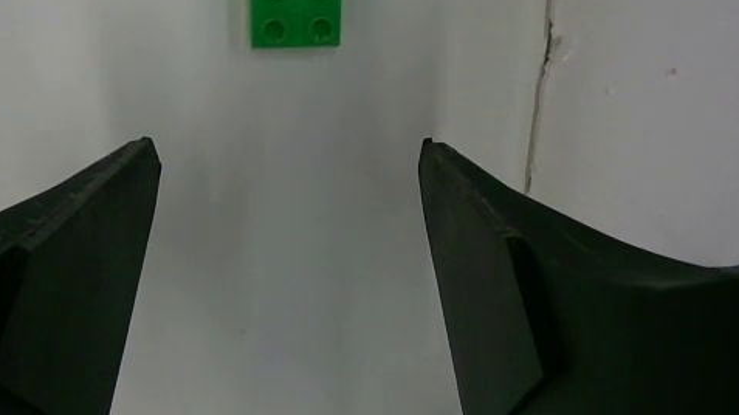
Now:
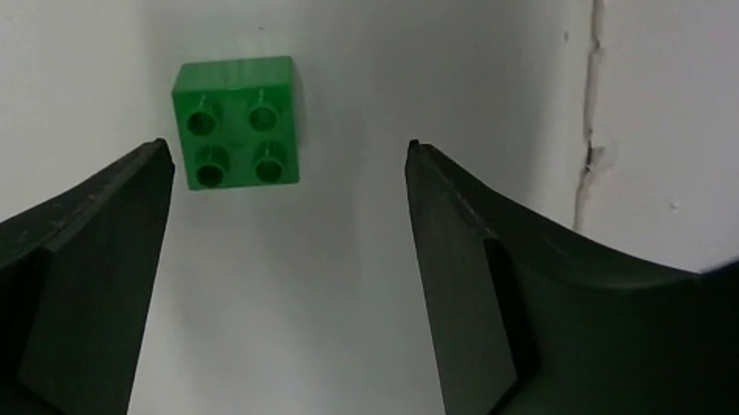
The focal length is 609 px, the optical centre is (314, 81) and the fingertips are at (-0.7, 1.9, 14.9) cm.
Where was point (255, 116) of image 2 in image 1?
out of view
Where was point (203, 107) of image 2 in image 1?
out of view
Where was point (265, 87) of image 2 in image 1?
out of view
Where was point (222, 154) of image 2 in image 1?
[286, 12]
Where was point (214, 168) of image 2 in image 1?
[279, 23]
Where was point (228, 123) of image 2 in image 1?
out of view
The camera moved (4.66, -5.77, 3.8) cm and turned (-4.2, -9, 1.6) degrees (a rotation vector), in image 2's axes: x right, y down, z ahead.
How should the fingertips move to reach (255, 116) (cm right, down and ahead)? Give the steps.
In image 1: out of view, so can't triangulate
Estimated depth ≈ 16.2 cm
Right of the camera = (x − centre x) × depth ÷ focal length = (255 − 314) × 16.2 ÷ 609 = -1.6 cm
Down from the camera = (y − centre y) × depth ÷ focal length = (116 − 81) × 16.2 ÷ 609 = 0.9 cm
From the fingertips = (right, down, depth) − fingertips = (-1.6, 0.9, 16.2) − (-0.7, 1.9, 14.9) = (-0.9, -1.0, 1.3) cm
If I closed now, would that point be between the fingertips? no
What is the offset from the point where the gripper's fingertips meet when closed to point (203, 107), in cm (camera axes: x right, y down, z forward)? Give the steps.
In image 1: out of view, so can't triangulate
Estimated depth ≈ 15.6 cm
Right of the camera = (x − centre x) × depth ÷ focal length = (203 − 314) × 15.6 ÷ 609 = -2.8 cm
Down from the camera = (y − centre y) × depth ÷ focal length = (107 − 81) × 15.6 ÷ 609 = 0.7 cm
From the fingertips = (right, down, depth) − fingertips = (-2.8, 0.7, 15.6) − (-0.7, 1.9, 14.9) = (-2.1, -1.2, 0.7) cm
If I closed now, would that point be between the fingertips? maybe
